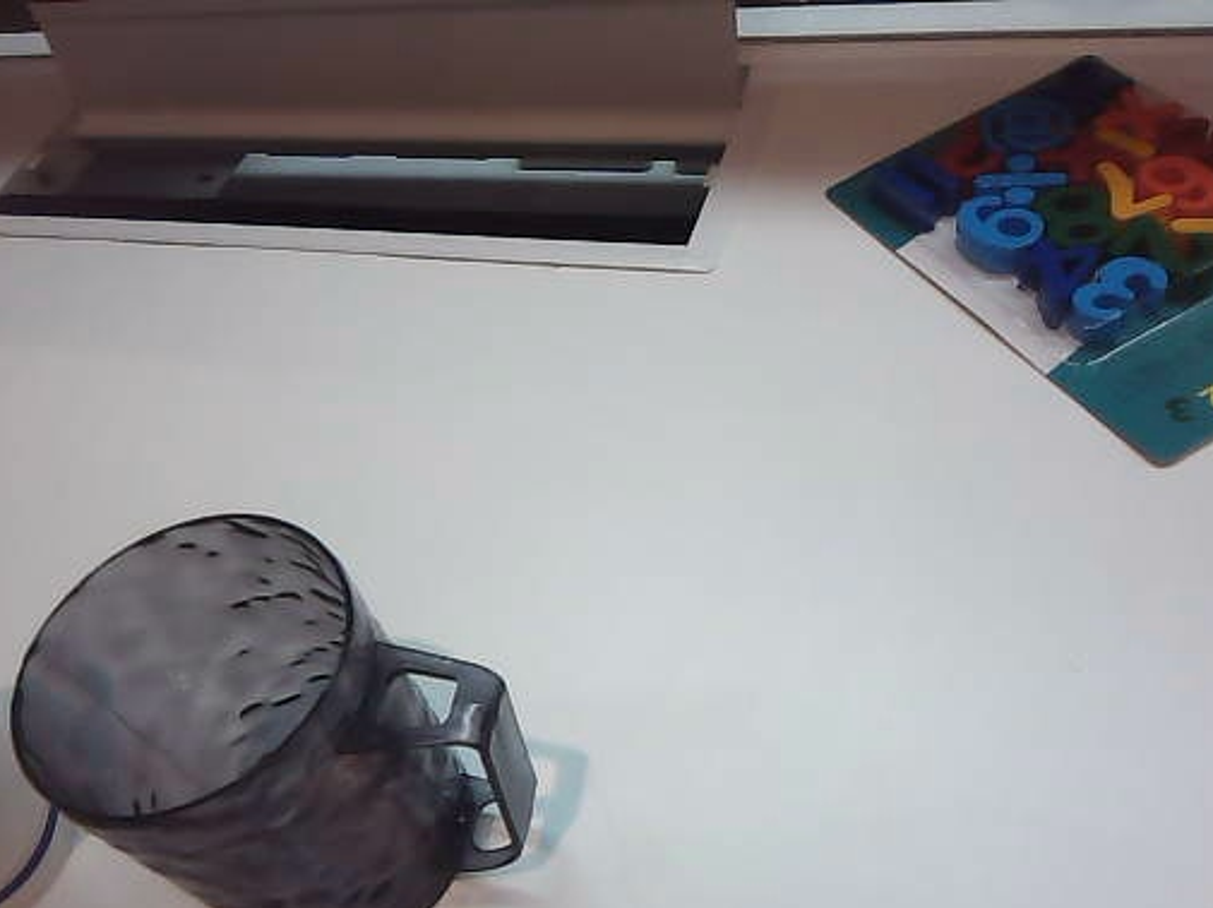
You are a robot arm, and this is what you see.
Does the dark mug located at (x=217, y=709) measure wider than 3 cm across? True or false?
Answer: true
What's the spatial distance between the colourful card located at (x=1168, y=265) and the dark mug located at (x=217, y=709)? Round it. Answer in a sentence.
Answer: I get 33 cm.
Compute the real length of the dark mug located at (x=217, y=709). Round it. Tell me briefly.
Answer: around 12 cm
